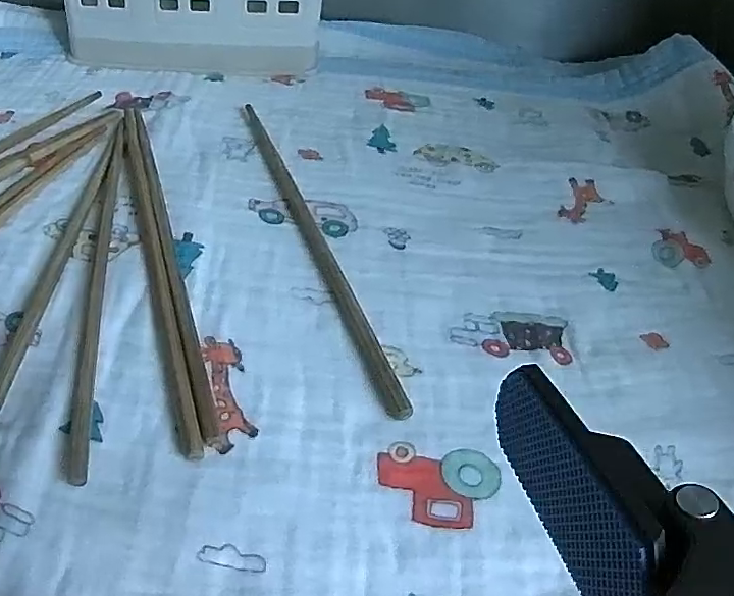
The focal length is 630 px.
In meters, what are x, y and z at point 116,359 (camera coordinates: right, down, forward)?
(-0.099, 0.027, 0.238)

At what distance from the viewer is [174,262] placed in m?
0.271

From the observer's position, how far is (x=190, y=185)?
1.053 ft

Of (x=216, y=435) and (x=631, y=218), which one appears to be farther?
(x=631, y=218)

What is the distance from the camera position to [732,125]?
1.155ft

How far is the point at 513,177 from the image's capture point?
369mm

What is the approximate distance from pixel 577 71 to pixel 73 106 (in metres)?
0.412

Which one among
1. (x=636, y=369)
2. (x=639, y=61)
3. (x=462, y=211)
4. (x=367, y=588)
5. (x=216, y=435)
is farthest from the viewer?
(x=639, y=61)

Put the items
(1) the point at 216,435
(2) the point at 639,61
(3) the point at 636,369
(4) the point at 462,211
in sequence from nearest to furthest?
(1) the point at 216,435 < (3) the point at 636,369 < (4) the point at 462,211 < (2) the point at 639,61

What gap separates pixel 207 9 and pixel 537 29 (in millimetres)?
293

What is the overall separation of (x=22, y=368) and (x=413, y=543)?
164 mm

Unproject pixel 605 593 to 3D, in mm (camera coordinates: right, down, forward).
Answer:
(35, 42, 77)

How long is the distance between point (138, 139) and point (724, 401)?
345mm

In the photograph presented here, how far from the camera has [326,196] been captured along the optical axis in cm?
33.2

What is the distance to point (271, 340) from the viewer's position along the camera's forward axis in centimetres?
25.9

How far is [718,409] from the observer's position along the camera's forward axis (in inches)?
10.25

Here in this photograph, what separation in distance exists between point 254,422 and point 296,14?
0.294m

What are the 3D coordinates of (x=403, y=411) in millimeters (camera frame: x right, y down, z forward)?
(15, 43, 238)

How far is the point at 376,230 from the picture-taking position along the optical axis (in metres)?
0.318

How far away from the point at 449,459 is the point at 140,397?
0.391 feet

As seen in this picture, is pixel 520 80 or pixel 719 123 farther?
pixel 520 80

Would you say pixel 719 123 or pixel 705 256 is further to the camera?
pixel 719 123

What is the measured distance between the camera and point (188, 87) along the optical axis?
0.398 meters
